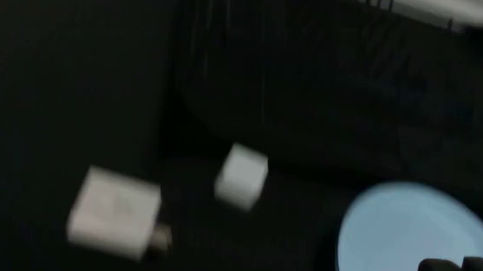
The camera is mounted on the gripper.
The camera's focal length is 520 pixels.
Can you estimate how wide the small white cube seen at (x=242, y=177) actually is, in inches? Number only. 1.6
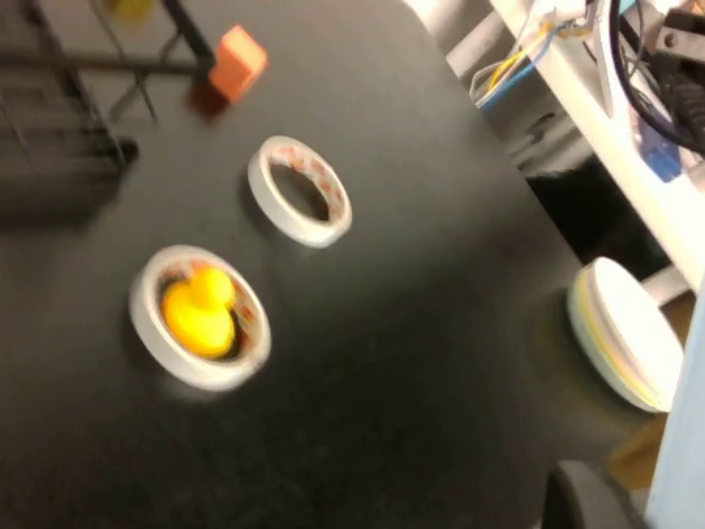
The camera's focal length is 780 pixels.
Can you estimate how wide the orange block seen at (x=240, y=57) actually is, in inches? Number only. 1.6
